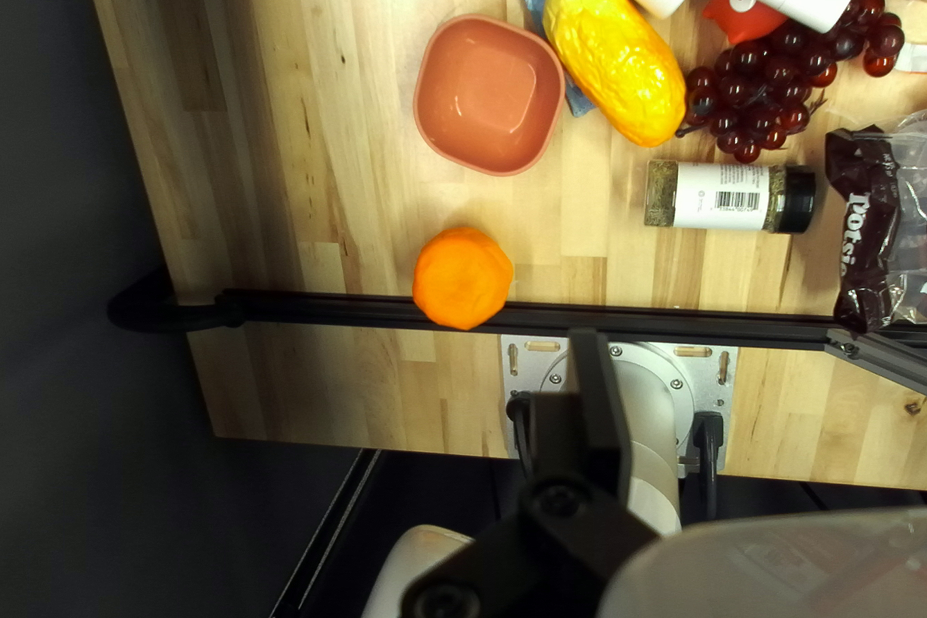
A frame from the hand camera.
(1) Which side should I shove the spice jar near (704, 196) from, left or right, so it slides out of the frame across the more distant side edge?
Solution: Right
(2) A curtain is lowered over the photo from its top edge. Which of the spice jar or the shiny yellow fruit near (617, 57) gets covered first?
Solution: The shiny yellow fruit
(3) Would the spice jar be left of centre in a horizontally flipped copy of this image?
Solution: Yes
